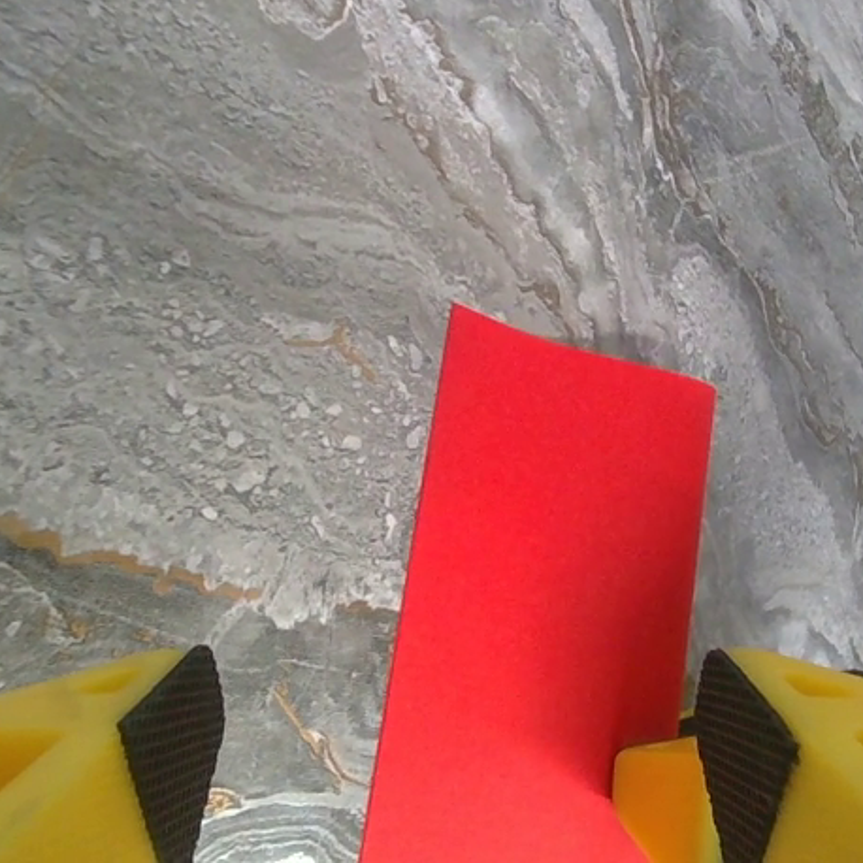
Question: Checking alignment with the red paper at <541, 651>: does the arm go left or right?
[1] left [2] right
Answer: [2] right

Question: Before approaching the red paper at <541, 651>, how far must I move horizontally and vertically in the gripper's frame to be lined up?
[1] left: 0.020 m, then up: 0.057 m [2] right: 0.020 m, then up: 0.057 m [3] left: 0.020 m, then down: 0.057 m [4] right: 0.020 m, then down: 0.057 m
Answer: [4] right: 0.020 m, then down: 0.057 m

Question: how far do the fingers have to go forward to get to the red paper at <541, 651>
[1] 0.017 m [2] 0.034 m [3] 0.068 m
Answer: [3] 0.068 m

